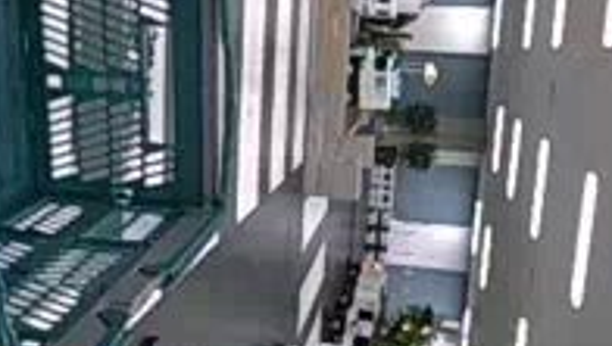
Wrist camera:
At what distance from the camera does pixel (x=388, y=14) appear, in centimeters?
Its depth is about 922.0 centimeters.
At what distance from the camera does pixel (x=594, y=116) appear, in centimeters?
Its depth is about 634.3 centimeters.
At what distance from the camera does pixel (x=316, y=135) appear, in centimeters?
Its depth is about 700.6 centimeters.
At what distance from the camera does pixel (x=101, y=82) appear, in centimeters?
Its depth is about 49.9 centimeters.
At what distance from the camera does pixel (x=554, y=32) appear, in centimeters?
Its depth is about 836.3 centimeters.
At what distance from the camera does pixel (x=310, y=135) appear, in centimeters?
Its depth is about 684.8 centimeters.
